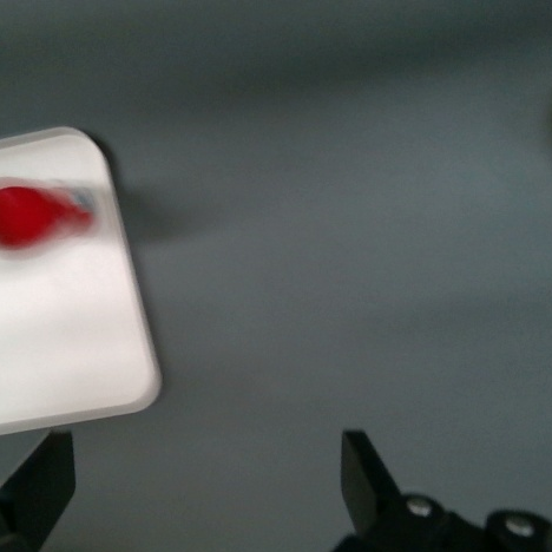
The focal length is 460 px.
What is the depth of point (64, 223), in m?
0.339
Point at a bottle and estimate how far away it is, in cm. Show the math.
Position in the image: (17, 217)
Edges: (2, 188), (2, 247)
Span in the image = 247 − 188 = 59 px
Real span ≈ 3.7 cm
Depth = focal length × real span / span in the image = 460 × 3.7 / 59 = 28.8 cm
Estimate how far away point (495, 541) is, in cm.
8.6
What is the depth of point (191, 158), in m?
0.411
